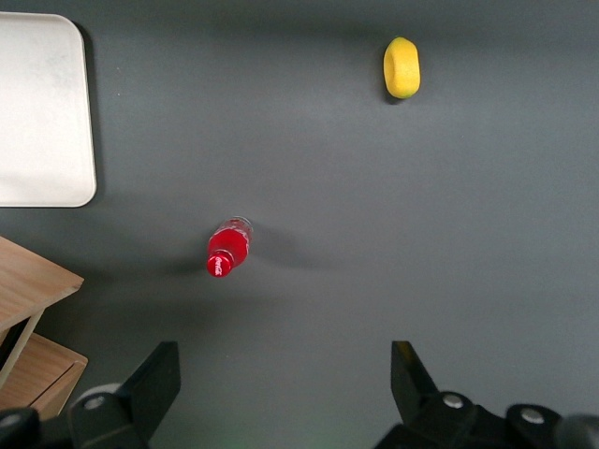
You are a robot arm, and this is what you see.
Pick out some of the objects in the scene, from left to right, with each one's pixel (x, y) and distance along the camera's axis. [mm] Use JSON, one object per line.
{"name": "white tray", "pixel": [47, 157], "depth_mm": 537}
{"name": "red bottle", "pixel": [228, 246], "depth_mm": 431}
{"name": "yellow object", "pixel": [401, 75], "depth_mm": 510}

